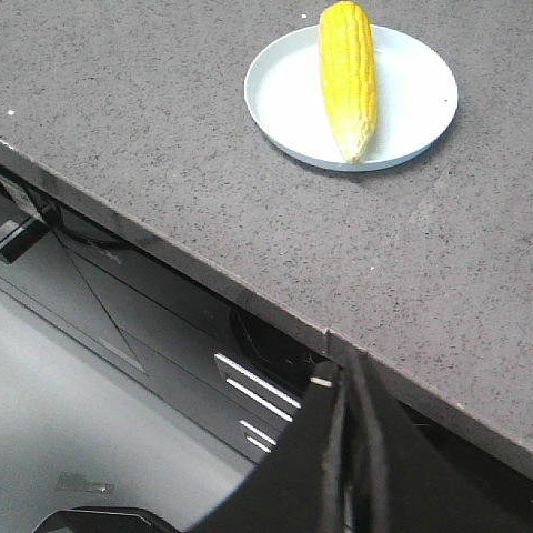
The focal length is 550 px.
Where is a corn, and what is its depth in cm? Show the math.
Pixel: (344, 27)
Opposite edges: (322, 83), (374, 80)
Size in pixels = √((374 − 322)² + (83 − 80)²) = 52 px
Physical size ≈ 4.3 cm
Distance from the camera = focal length × physical size / size in pixels = 550 × 4.3 / 52 = 45.5 cm
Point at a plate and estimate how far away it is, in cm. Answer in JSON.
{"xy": [419, 97], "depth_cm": 50.0}
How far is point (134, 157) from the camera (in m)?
0.449
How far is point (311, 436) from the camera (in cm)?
8.3
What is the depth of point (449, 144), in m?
0.472
